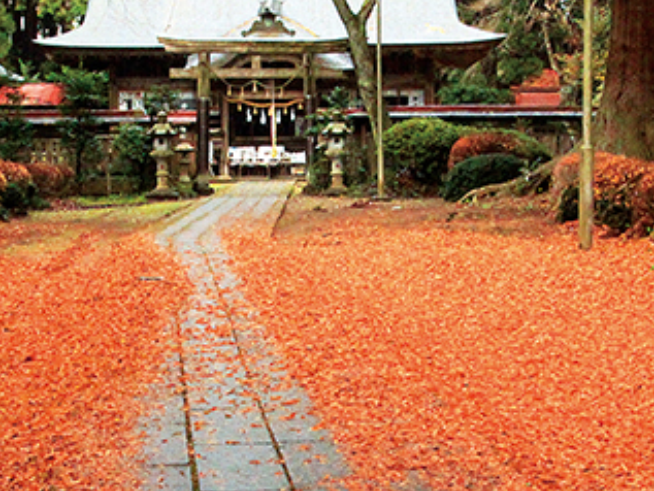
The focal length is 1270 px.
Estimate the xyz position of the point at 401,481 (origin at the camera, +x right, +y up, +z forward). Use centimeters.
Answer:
(29, -92, 491)

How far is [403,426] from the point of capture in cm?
582

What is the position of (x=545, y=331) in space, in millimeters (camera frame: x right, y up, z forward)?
(1407, -557, 8225)

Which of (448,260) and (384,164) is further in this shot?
(384,164)

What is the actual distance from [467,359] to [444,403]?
1.14 metres

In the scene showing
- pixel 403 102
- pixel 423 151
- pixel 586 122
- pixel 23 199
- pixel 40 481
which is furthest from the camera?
pixel 403 102

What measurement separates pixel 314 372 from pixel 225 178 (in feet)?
79.4

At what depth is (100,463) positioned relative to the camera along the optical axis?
5222mm

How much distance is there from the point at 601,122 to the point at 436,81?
54.9 ft

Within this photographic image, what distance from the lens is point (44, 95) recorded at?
3554cm

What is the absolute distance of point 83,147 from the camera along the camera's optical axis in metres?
25.1

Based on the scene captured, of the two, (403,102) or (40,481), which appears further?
(403,102)

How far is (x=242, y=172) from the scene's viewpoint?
106 ft

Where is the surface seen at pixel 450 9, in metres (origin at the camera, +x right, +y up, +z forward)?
(3.17, 6.05, 33.47)

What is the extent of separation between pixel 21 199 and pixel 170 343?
12.1 metres

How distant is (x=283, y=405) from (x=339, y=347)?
1.62 metres

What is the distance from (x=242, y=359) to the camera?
768cm

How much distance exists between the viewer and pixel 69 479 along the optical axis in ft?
16.3

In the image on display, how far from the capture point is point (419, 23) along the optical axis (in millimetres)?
32620

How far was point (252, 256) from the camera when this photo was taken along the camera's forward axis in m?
13.6

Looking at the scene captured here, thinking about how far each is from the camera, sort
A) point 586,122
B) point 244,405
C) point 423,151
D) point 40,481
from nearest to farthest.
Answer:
point 40,481 → point 244,405 → point 586,122 → point 423,151

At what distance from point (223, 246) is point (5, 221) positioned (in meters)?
4.92

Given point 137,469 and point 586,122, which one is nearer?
point 137,469
